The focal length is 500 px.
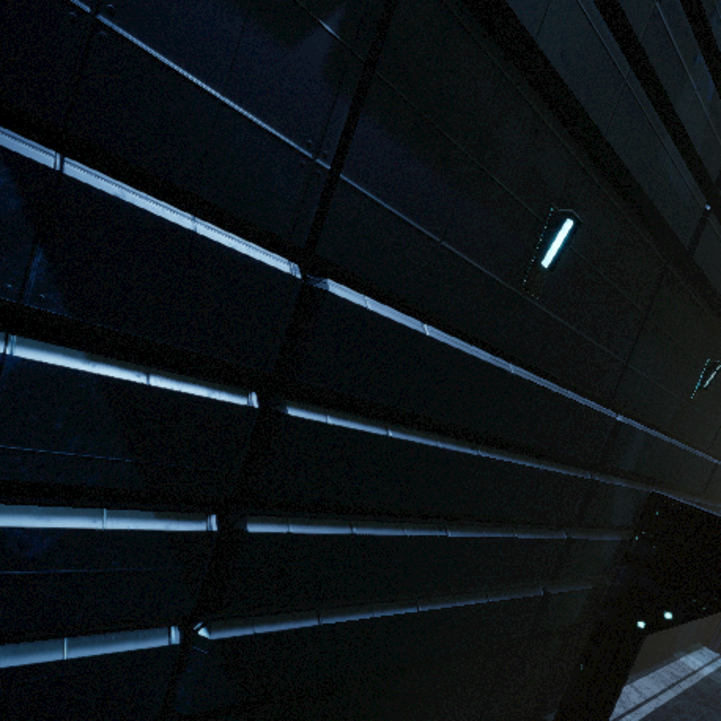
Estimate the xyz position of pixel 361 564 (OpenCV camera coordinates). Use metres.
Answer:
(-0.01, 1.94, 4.65)

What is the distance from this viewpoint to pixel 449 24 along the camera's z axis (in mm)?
4136

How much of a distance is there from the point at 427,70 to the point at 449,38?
0.32 m

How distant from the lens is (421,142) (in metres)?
4.22

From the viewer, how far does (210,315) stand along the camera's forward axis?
3.09 meters

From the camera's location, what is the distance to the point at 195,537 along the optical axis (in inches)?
133

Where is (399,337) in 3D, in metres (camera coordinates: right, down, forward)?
(0.30, -0.17, 4.26)

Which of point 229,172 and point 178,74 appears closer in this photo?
point 178,74

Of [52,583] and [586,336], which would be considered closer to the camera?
[52,583]

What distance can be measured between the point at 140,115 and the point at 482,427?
13.7ft

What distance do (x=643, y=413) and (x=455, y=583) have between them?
4.93 meters

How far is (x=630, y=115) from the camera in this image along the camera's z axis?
5.77 metres

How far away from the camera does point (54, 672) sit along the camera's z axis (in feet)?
9.46

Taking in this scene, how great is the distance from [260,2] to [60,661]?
425 centimetres

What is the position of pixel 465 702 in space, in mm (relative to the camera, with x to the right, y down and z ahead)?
(1550, 5153, 7374)

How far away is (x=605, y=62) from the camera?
5233 mm

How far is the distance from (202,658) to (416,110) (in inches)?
180

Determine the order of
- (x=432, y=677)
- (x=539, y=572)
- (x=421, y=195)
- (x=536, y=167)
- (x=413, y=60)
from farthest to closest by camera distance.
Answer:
1. (x=539, y=572)
2. (x=432, y=677)
3. (x=536, y=167)
4. (x=421, y=195)
5. (x=413, y=60)

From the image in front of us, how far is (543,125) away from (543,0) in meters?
1.02

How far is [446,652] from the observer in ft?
20.2

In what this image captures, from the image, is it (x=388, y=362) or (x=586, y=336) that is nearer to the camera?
(x=388, y=362)

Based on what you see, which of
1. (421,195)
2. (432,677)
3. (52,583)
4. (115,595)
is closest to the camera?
(52,583)

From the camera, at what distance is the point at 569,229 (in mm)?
5632
